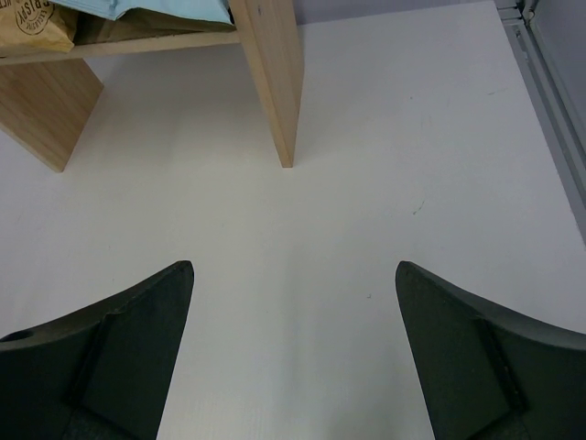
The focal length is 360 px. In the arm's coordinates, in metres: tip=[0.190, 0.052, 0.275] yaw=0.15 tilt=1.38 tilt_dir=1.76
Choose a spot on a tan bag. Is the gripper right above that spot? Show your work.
Tan bag: at (33, 25)
Where the gripper would land: (341, 362)
Offset right in the picture ≈ -0.244 m
Offset up in the picture ≈ 0.262 m
Picture right, in the arm's axes = (cos(yaw), sin(yaw)) = (cos(0.15), sin(0.15)) = (0.989, 0.149)
Picture up, in the arm's axes = (-sin(yaw), cos(yaw)) = (-0.149, 0.989)
Move = offset right × picture right + offset up × picture up = -0.244 × (0.989, 0.149) + 0.262 × (-0.149, 0.989) = (-0.280, 0.223) m
Target = tip + move = (0.190, 0.052) + (-0.280, 0.223) = (-0.090, 0.275) m
Distance to move = √((-0.280)² + 0.223²) = 0.358 m
Lined up (within 0.02 m)? 0.358 ≥ 0.02, so no
